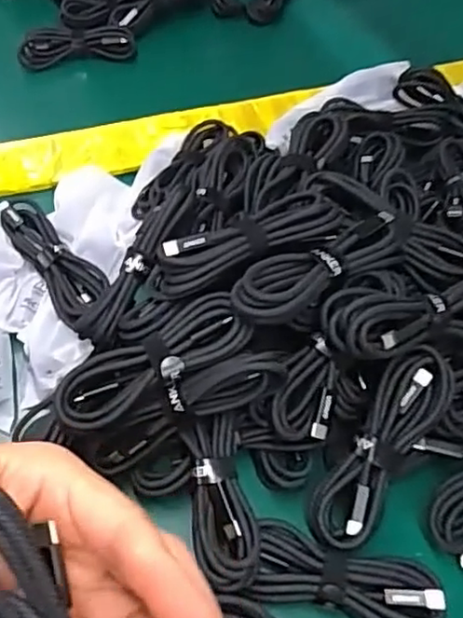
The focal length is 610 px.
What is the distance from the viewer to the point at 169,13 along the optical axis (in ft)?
2.01

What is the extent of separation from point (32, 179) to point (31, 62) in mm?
170

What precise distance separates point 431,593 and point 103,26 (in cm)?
53.4

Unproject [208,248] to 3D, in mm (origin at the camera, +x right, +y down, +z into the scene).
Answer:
(-14, -33, 327)

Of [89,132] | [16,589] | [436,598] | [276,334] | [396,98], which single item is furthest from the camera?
[396,98]

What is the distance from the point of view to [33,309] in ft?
1.26

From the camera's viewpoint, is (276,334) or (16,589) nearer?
(16,589)

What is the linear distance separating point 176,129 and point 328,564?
0.33 m

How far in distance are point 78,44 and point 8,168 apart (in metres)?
0.19

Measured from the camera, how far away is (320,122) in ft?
1.40

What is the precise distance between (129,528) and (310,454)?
176 mm

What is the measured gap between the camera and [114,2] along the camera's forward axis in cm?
59.8

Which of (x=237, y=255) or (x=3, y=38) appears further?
(x=3, y=38)

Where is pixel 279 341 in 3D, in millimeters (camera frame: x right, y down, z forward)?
(26, 17, 360)

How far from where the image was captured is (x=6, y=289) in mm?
384

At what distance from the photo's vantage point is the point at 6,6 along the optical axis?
60.6 centimetres

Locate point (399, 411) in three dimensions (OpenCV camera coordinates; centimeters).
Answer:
(8.6, 5.2, 34.4)

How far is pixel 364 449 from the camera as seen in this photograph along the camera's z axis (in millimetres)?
338

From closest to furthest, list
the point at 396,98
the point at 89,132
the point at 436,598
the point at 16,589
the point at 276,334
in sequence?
the point at 16,589
the point at 436,598
the point at 276,334
the point at 89,132
the point at 396,98

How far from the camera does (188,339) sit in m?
0.32

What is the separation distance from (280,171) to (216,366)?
15.3 cm

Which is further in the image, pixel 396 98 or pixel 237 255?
pixel 396 98

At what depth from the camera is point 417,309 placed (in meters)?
0.34
